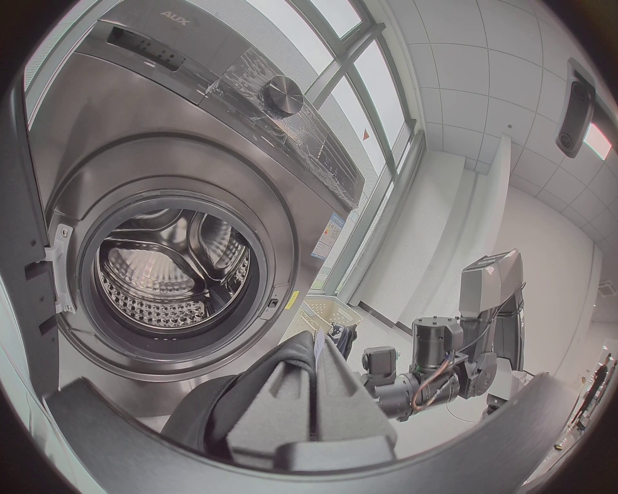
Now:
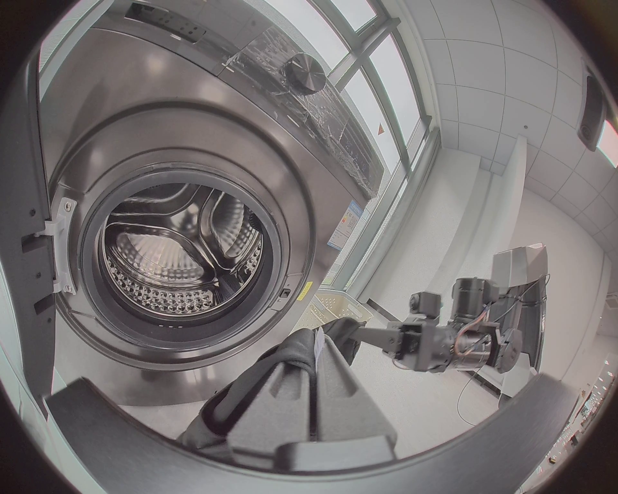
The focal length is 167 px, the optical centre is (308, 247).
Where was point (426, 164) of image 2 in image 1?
[411, 167]
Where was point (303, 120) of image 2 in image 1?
[282, 141]
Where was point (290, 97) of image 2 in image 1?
[268, 121]
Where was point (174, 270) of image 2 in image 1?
[166, 283]
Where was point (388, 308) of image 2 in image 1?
[380, 310]
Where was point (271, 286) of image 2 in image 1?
[259, 297]
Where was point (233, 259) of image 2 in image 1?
[222, 269]
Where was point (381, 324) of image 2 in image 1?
[373, 325]
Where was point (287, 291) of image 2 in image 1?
[275, 301]
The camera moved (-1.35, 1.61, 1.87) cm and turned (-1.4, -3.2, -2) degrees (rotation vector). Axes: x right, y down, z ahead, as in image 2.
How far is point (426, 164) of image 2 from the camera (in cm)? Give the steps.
Same point in image 1: (411, 167)
Lens distortion: too large to triangulate
Depth by eye ≈ 183.6 cm
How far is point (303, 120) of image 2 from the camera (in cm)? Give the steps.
Same point in image 1: (282, 141)
Lens distortion: too large to triangulate
Depth by eye ≈ 19.7 cm
